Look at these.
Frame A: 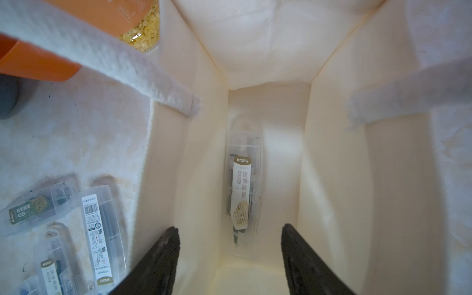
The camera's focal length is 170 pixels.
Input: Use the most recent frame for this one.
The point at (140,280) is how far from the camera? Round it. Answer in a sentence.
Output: The camera is separated from the point at (140,280) by 6 cm.
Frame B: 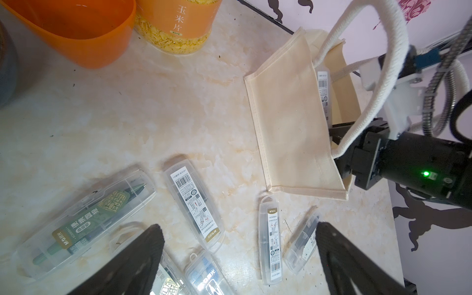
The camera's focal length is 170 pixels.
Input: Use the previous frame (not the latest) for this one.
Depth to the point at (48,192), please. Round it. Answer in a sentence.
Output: From the lens, the point at (48,192) is about 23 cm away.
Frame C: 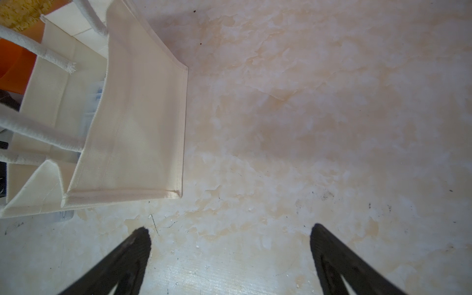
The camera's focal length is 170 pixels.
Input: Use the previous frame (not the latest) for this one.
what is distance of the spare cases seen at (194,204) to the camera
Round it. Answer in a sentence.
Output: The spare cases seen at (194,204) sit 25 cm from the camera.
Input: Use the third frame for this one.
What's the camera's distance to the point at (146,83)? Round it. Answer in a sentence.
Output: The camera sees the point at (146,83) at a depth of 23 cm.
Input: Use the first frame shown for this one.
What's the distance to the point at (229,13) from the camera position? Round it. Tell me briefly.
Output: The point at (229,13) is at a depth of 9 cm.
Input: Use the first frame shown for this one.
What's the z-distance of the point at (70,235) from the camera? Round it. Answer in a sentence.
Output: The range from the camera to the point at (70,235) is 25 cm.
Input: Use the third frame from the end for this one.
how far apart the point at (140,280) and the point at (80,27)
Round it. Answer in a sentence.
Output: A straight line from the point at (140,280) to the point at (80,27) would be 8 cm long.
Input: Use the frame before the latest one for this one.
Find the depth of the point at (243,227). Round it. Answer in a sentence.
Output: The distance between the lens and the point at (243,227) is 30 cm.
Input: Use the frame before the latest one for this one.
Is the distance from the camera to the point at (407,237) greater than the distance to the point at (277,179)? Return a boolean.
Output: True
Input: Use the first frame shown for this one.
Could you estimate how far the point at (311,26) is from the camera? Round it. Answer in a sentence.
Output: The camera's distance to the point at (311,26) comes out to 10 cm.
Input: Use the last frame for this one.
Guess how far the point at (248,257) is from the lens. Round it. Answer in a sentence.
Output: Looking through the camera, the point at (248,257) is about 24 cm away.
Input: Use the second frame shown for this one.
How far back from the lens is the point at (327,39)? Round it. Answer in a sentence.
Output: The camera is separated from the point at (327,39) by 19 cm.
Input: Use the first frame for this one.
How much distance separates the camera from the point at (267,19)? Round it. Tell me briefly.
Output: The point at (267,19) is at a depth of 10 cm.
